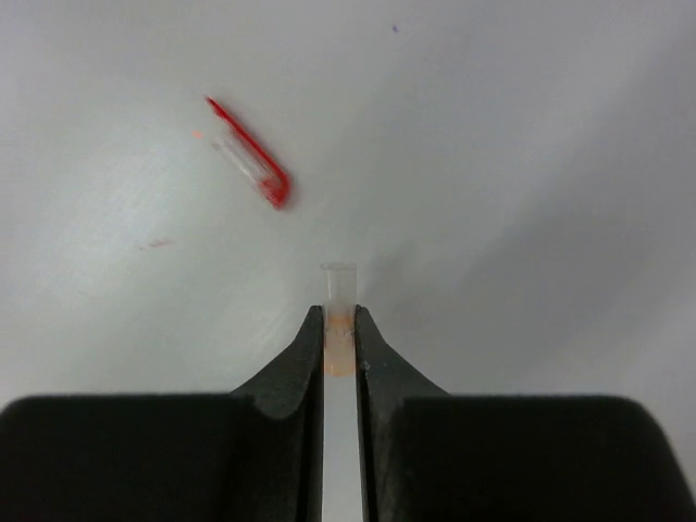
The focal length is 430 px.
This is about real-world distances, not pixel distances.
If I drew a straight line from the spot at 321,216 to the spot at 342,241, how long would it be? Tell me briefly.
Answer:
0.013 meters or so.
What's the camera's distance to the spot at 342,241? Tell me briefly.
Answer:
Roughly 0.178 meters.
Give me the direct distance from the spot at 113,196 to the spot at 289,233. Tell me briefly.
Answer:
approx 0.074 meters
